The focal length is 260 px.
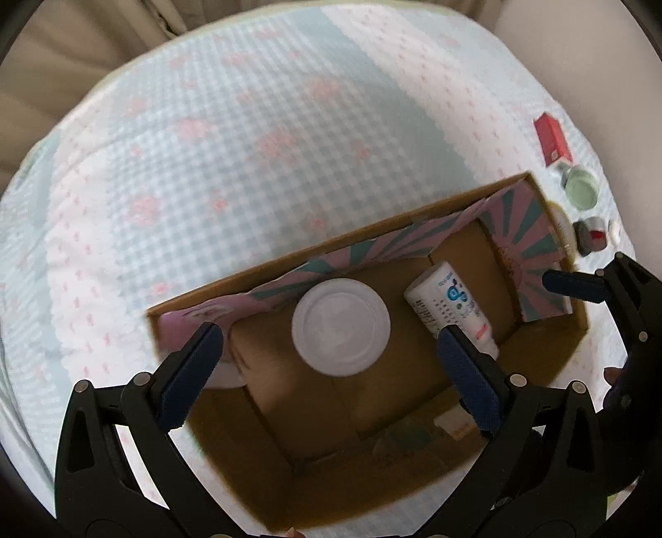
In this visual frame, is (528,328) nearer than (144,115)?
Yes

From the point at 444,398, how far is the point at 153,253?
0.290 meters

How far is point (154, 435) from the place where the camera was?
0.131ft

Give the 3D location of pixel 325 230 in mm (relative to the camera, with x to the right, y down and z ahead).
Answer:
(-6, -22, 211)

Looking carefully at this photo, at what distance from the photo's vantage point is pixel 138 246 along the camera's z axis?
0.634ft

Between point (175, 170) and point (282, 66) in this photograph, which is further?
point (282, 66)

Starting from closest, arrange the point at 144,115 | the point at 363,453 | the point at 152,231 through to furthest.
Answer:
the point at 363,453
the point at 152,231
the point at 144,115

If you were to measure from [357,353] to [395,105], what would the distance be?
266mm

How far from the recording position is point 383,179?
0.228 meters

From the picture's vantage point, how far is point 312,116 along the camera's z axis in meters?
0.240

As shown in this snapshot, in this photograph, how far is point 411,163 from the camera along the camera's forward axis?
9.27 inches

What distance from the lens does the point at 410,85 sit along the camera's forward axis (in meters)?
0.268

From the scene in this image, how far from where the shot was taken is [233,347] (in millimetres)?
182

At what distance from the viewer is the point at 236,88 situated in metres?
0.244

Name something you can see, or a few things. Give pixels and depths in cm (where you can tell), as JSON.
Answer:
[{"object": "open cardboard box", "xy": [195, 300], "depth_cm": 11.8}, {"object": "small red-and-silver jar", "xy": [594, 236]}, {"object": "checked cloth", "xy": [248, 145], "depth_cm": 22.6}, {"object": "red carton", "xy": [552, 139]}, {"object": "white-lidded jar", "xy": [340, 327], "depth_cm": 15.2}, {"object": "pale green round tin", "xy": [581, 193]}]

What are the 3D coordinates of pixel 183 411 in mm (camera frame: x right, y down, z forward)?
(-51, 53, 63)

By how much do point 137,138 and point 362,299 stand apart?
319mm

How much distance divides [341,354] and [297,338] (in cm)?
2.9
